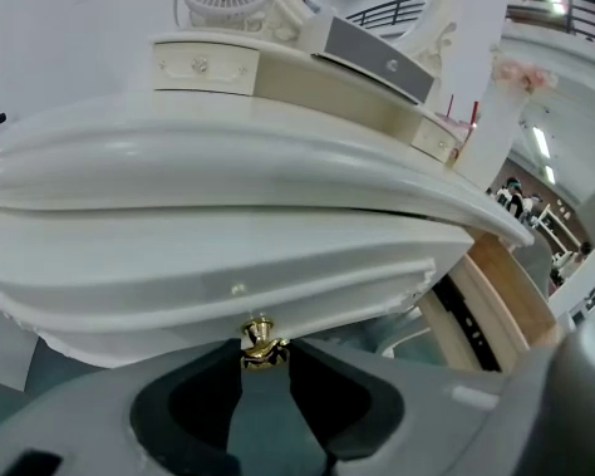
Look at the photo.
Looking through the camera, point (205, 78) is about 0.226 m away.
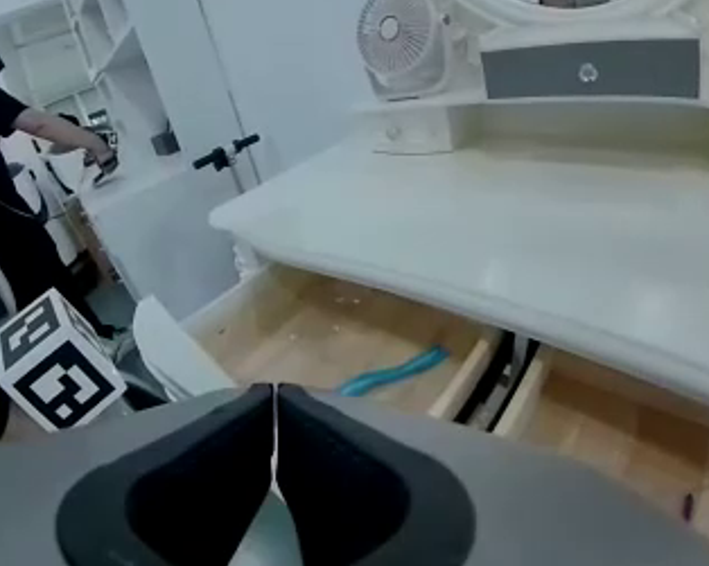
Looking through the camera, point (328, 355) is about 0.438 m away.
